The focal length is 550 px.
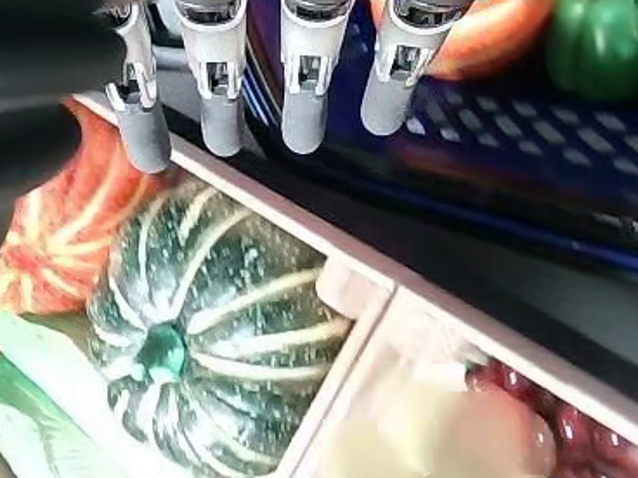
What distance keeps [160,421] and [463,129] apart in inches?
11.67

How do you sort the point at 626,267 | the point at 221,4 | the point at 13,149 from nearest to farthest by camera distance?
the point at 13,149 → the point at 221,4 → the point at 626,267

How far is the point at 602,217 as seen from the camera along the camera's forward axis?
32.8 cm

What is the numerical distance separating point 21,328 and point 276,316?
0.883 ft

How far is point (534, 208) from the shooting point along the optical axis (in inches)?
13.51

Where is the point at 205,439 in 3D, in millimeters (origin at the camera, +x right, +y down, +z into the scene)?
(-75, 133, 348)

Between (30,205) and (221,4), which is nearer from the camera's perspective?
(221,4)

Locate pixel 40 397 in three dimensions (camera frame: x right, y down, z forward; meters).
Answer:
(-0.246, 0.140, 0.454)

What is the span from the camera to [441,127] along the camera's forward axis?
15.81 inches

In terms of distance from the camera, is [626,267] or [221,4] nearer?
[221,4]

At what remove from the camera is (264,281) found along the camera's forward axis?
1.088 feet

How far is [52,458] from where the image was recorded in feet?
1.414

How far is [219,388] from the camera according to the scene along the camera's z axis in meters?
0.336

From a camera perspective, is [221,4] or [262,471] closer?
[221,4]

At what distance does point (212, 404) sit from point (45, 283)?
0.604ft

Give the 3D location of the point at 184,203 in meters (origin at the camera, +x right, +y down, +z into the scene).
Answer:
(-0.092, -0.024, 0.368)

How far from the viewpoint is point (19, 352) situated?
1.514 feet

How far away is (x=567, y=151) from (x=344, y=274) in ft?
0.547

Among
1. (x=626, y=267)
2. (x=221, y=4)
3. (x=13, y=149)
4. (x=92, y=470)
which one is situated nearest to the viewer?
(x=13, y=149)

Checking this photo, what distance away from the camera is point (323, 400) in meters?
0.311

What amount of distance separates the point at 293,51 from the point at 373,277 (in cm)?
17.5

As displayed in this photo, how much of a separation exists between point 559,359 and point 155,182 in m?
0.287

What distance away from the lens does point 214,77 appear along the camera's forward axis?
0.484ft
